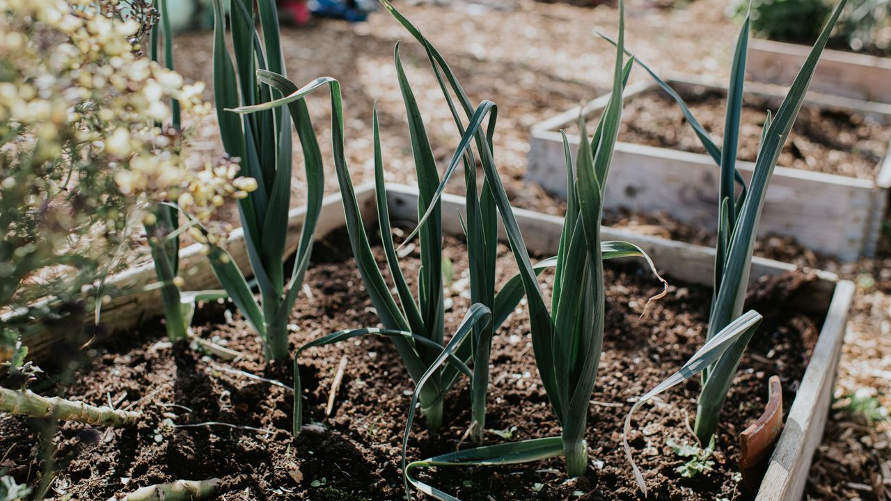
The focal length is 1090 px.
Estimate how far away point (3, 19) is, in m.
1.086
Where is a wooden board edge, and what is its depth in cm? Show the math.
Location: (550, 234)
Edges: (390, 199), (836, 281)
Size in the image = √((836 - 390)² + (281 - 199)²) = 453 px
Real size ≈ 89.1 cm
Depth = focal length · real size / size in the image = 1090 · 89.1 / 453 = 214.4 cm
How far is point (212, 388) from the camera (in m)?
1.666
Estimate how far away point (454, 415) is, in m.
1.675
